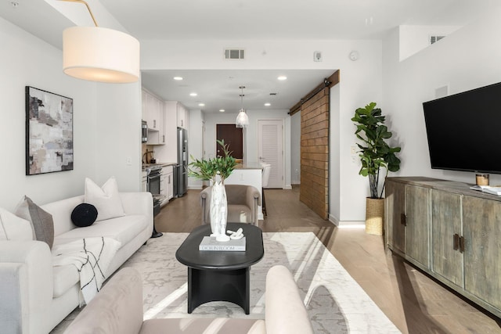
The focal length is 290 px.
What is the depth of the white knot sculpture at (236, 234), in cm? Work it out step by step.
Edge pixels: (227, 233), (242, 230)
Actual size ≈ 13.2 cm
Apparent size = √((242 − 227)² + (233 − 230)²) = 15 px
Distance = focal length × actual size ÷ apparent size = 290 × 13.2 ÷ 15 = 255.2 cm
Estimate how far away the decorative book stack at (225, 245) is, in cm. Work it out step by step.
Edge pixels: (199, 243), (245, 244)
Actual size ≈ 34.1 cm
Apparent size = √((245 − 199)² + (244 − 243)²) = 46 px
Distance = focal length × actual size ÷ apparent size = 290 × 34.1 ÷ 46 = 215.0 cm
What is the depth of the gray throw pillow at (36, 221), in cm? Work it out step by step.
Edge pixels: (16, 207), (54, 236)
Actual size ≈ 34.7 cm
Apparent size = √((54 − 16)² + (236 − 207)²) = 48 px
Distance = focal length × actual size ÷ apparent size = 290 × 34.7 ÷ 48 = 209.6 cm
